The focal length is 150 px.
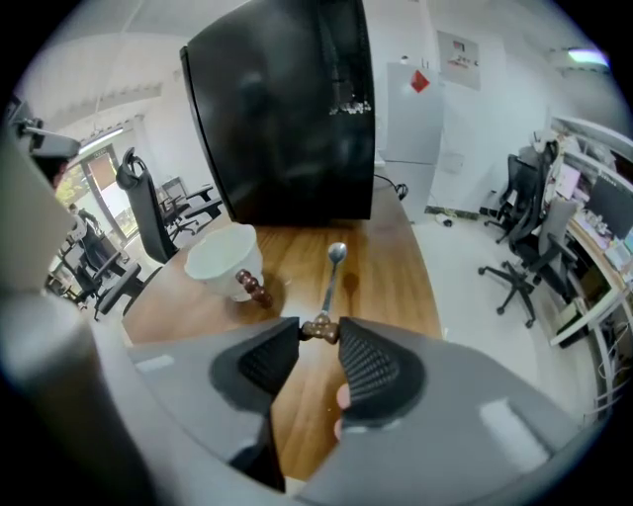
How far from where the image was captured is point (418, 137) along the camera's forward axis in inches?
36.88

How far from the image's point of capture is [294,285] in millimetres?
225

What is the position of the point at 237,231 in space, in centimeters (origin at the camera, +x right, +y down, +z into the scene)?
(-12.3, -2.5, 20.8)

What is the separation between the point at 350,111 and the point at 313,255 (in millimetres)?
246

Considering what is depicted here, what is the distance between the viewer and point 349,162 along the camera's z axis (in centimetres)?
22.9

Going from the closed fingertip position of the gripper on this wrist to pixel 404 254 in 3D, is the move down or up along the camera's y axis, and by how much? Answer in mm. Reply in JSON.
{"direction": "up", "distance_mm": 42}

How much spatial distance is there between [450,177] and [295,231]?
1978mm

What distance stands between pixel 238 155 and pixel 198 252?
0.209 m

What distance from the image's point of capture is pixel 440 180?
134.0cm

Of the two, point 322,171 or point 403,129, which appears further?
point 403,129

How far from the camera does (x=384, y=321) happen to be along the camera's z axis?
0.542ft

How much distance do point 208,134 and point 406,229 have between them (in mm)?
478

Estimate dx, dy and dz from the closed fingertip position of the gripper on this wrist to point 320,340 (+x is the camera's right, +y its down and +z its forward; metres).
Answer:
(0.009, 0.056, 0.053)

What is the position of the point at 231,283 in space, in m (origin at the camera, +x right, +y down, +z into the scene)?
(-0.101, 0.041, 0.157)

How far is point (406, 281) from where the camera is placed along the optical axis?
20.4 centimetres

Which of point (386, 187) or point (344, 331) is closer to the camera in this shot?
point (344, 331)

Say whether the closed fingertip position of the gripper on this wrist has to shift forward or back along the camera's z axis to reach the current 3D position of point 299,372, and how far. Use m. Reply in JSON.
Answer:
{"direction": "forward", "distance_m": 0.027}

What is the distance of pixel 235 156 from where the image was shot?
0.255 metres

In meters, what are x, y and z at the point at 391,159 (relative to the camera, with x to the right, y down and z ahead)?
(0.634, -0.780, 1.120)

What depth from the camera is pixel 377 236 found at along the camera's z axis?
0.946 feet

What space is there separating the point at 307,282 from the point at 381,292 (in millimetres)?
111

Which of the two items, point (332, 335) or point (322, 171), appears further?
point (322, 171)

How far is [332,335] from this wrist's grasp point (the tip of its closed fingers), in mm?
25

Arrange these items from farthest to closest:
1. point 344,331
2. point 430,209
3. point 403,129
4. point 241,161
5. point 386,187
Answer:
point 430,209, point 403,129, point 386,187, point 241,161, point 344,331

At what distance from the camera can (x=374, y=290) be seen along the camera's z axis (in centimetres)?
20.1

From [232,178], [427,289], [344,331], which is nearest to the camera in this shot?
[344,331]

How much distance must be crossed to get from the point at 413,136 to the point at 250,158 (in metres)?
1.378
